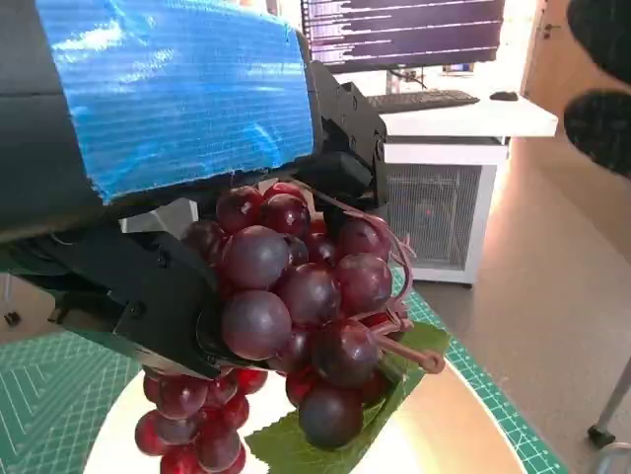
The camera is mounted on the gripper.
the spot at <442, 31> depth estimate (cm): 117.8
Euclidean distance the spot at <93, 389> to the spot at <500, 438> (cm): 31.5
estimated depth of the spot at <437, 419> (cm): 27.1
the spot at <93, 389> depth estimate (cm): 32.7
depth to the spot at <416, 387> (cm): 29.3
